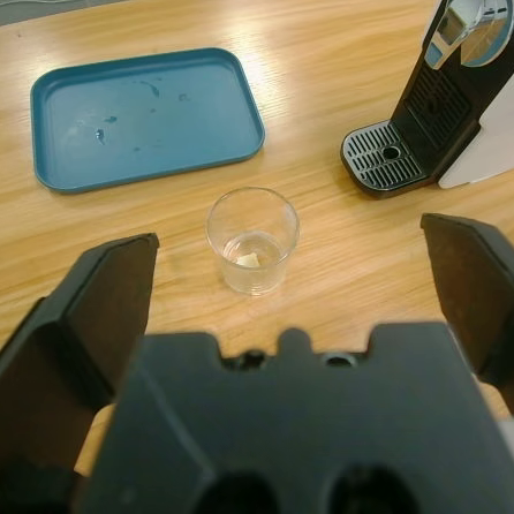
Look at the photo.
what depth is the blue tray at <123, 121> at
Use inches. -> 15.2 inches
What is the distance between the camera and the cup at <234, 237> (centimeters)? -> 34.2 centimeters
